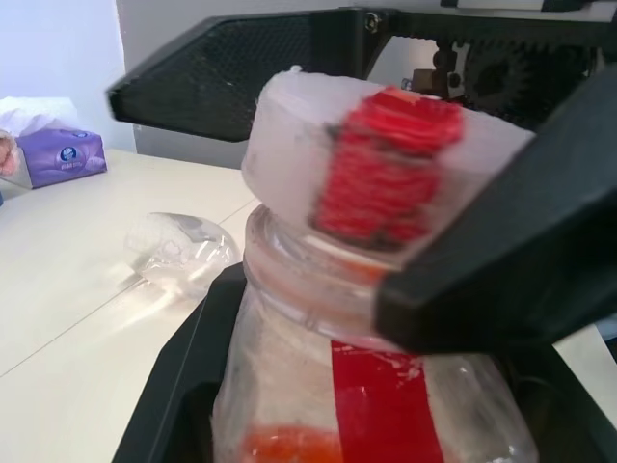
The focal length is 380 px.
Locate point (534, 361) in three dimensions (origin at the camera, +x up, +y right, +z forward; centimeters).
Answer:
(-2.2, 3.9, 6.6)

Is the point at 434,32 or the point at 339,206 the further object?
the point at 434,32

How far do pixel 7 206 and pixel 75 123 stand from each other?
0.602 feet

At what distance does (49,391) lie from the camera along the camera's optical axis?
9.09 inches

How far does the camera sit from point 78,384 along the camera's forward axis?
23.6 centimetres

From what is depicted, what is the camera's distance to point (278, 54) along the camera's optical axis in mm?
81

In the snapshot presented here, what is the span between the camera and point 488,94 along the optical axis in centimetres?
9.9

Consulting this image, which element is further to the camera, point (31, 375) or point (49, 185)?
point (49, 185)

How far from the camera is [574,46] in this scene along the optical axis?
83 mm

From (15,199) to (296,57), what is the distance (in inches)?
21.94

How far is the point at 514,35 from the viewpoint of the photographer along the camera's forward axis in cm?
8.9

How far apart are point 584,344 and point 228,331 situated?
12.83 inches

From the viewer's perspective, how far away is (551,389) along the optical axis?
62 mm

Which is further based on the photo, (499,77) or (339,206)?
(499,77)

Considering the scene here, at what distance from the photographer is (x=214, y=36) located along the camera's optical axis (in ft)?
0.234

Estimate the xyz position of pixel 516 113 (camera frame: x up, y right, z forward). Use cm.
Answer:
(3.1, 5.3, 9.6)

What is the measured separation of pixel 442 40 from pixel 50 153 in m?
0.585
